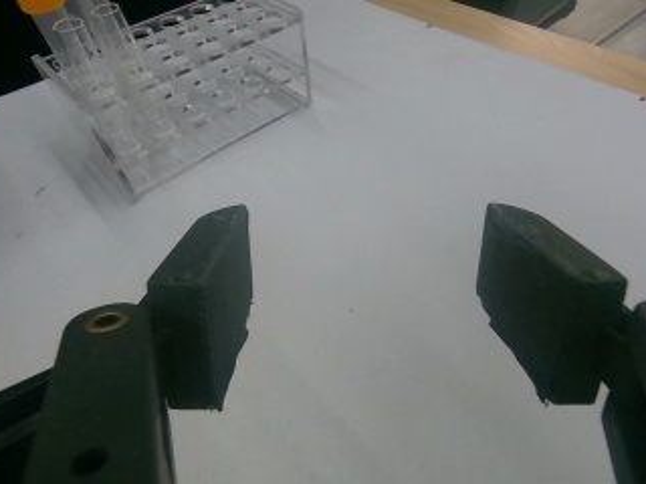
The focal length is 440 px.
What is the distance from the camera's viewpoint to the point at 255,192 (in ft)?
0.938

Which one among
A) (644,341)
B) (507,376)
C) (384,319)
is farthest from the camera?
(384,319)

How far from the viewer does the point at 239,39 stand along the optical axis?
0.921 feet

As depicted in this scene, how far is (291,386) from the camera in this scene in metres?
0.201

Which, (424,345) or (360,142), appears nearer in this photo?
(424,345)

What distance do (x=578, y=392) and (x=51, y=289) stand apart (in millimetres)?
261

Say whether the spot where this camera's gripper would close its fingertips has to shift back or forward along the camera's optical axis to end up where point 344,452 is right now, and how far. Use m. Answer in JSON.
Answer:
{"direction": "forward", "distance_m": 0.069}

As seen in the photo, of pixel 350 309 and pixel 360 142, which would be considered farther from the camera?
pixel 360 142

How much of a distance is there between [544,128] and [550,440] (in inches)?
8.60

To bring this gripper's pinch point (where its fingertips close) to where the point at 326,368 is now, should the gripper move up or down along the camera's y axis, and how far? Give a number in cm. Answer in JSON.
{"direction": "down", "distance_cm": 5.3}

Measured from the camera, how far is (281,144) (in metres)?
0.317

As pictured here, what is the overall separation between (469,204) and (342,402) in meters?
0.143

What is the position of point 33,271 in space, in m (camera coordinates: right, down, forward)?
(-0.168, 0.017, 0.258)

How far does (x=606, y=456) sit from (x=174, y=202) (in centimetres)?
26.3

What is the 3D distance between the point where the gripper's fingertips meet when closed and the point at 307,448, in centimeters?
10.9

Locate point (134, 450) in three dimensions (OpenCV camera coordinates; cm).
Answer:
(-2.1, 2.3, 5.0)

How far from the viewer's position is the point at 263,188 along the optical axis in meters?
0.288

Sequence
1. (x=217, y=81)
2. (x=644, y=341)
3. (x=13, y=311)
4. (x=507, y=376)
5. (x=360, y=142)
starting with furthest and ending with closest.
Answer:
(x=360, y=142) > (x=217, y=81) > (x=13, y=311) > (x=507, y=376) > (x=644, y=341)

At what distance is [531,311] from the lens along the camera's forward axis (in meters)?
0.083

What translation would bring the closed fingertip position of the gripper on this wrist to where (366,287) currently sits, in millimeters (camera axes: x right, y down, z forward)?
(11, 18, 121)

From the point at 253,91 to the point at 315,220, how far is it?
0.112 m

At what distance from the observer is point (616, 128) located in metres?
0.300

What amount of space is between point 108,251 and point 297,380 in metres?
0.143

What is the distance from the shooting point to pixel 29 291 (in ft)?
0.816

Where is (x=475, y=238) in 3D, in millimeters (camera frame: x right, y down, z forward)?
(87, -2, 248)

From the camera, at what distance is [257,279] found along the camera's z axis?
0.242m
